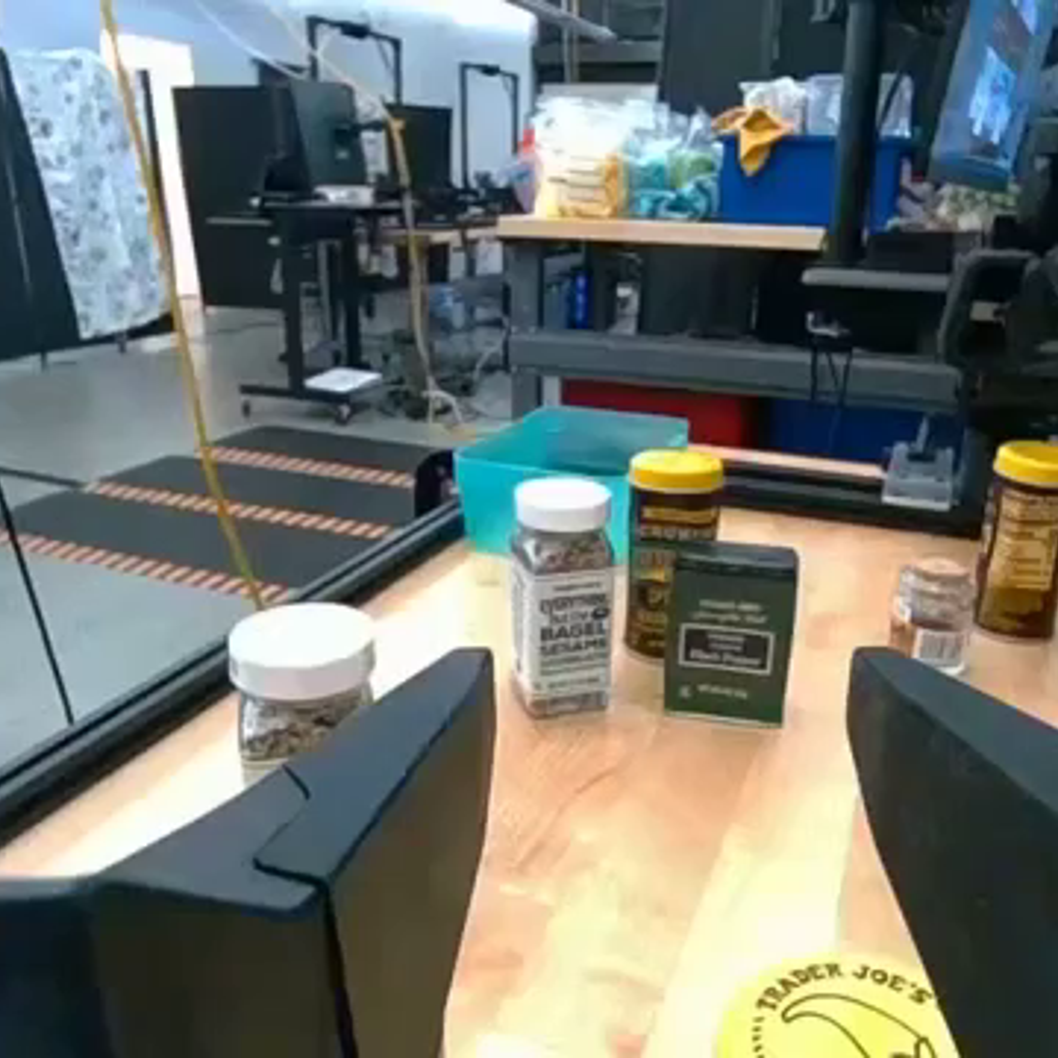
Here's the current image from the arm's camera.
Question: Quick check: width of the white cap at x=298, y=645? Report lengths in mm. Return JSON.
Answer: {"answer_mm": 42}

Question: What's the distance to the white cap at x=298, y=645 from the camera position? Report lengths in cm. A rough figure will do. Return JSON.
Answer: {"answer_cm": 30}

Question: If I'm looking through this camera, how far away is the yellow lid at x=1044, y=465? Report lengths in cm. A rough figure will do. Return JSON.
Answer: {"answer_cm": 53}

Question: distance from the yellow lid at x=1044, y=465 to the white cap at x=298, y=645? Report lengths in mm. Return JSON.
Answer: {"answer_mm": 425}

